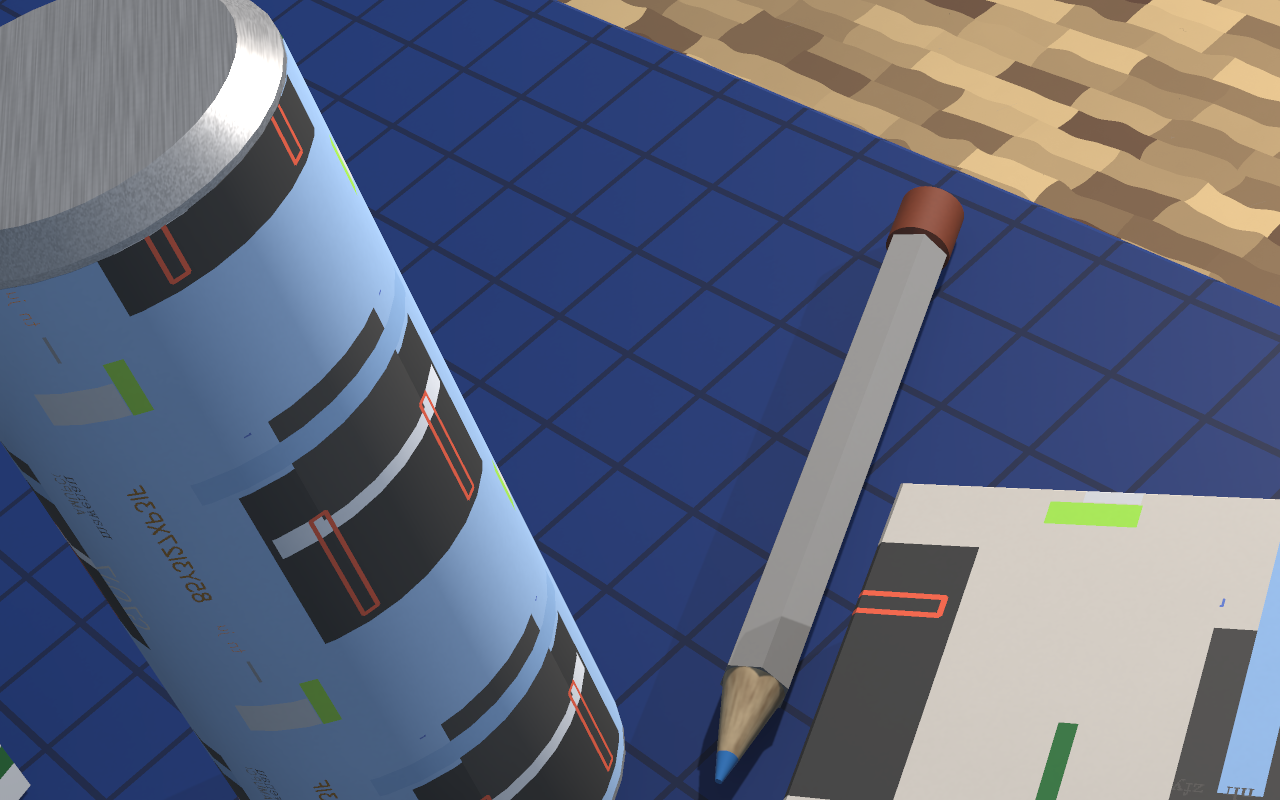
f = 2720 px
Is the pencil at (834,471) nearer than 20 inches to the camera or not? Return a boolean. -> True
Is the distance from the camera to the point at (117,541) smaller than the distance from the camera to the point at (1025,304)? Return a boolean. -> True
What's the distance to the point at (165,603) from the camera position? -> Around 13.2 inches
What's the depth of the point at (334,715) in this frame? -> Around 13.6 inches
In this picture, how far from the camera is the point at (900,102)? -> Around 62.8 inches
